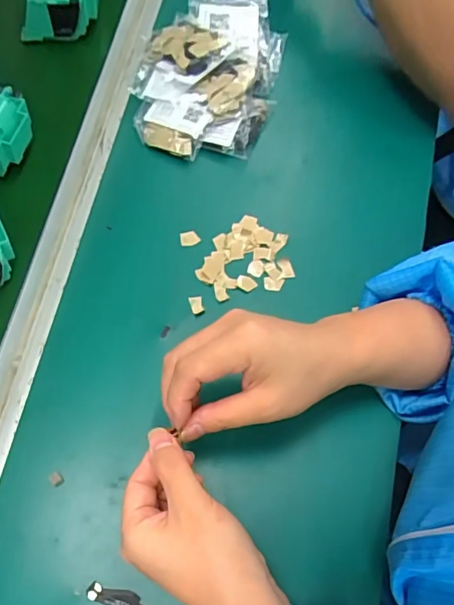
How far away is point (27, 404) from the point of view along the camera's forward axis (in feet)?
1.185

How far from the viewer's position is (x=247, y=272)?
0.451m

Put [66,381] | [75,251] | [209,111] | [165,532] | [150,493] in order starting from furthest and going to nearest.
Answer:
[209,111]
[75,251]
[66,381]
[150,493]
[165,532]

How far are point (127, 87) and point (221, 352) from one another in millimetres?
348

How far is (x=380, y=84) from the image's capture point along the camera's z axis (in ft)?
2.060

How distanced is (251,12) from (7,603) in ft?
1.966

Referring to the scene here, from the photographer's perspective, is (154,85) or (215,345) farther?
(154,85)

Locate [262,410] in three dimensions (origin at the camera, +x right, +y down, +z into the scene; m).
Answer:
(0.022, 0.074, 0.298)

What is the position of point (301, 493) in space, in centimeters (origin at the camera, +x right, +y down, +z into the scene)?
(6.2, 16.4, 37.5)

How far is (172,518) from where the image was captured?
0.815ft

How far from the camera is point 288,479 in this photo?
0.380 m

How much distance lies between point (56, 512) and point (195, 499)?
0.133m

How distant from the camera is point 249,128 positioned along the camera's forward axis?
0.523 metres

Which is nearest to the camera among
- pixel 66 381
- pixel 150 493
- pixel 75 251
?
pixel 150 493

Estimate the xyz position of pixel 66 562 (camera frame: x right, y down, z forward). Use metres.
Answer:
(-0.119, 0.192, 0.298)

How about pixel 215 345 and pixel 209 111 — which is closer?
pixel 215 345

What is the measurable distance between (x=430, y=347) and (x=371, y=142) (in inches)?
11.21

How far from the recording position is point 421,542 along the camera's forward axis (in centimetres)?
24.8

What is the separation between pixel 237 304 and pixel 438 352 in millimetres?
162

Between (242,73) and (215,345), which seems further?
(242,73)

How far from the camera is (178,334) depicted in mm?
408

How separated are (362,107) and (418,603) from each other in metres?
0.509

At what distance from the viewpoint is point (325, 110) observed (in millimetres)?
580
